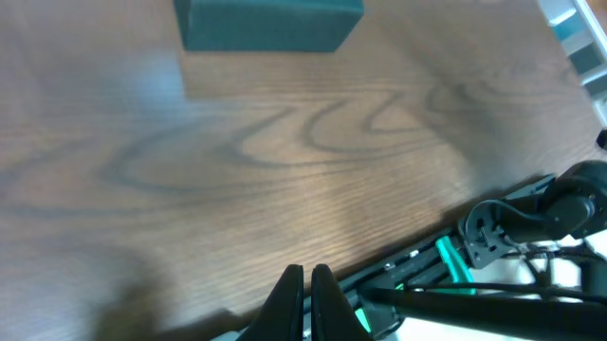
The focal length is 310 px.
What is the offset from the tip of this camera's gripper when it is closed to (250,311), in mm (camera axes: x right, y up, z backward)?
(-53, -102, -203)

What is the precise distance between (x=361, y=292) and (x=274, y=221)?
0.392 ft

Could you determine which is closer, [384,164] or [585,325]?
[585,325]

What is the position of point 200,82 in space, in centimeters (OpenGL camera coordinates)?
(-11.8, 9.9, -34.3)

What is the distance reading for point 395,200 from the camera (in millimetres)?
408

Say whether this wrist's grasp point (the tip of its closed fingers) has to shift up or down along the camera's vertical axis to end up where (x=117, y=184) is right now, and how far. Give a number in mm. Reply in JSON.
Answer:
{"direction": "up", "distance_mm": 22}

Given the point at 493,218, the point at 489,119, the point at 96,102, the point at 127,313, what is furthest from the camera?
the point at 489,119

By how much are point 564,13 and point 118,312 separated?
1350mm

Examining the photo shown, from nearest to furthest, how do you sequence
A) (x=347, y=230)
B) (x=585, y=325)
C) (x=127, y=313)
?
1. (x=585, y=325)
2. (x=127, y=313)
3. (x=347, y=230)

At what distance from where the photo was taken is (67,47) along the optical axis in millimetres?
297

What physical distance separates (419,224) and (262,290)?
0.228m

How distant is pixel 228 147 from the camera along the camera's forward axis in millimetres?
335

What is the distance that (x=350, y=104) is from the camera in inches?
16.68

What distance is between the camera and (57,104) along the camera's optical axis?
0.279 metres

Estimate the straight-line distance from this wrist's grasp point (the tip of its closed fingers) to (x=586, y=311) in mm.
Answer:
174

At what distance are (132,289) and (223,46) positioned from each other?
269mm

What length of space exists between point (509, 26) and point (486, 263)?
0.565 meters

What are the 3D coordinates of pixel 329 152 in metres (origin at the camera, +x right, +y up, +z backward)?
(0.029, 0.023, -0.387)

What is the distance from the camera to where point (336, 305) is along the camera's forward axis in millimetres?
67

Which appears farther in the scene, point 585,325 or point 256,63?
point 256,63

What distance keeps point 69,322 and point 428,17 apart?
657 mm

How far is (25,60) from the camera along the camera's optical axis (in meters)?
0.279

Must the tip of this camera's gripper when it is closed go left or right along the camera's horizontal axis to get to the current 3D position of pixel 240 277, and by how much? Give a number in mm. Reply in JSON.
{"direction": "left", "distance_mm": 64}

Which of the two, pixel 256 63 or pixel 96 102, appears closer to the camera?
pixel 96 102

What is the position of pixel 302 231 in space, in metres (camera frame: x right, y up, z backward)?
(-0.005, -0.067, -0.343)

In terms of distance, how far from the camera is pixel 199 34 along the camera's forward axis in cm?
32.3

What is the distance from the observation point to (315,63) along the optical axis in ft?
1.374
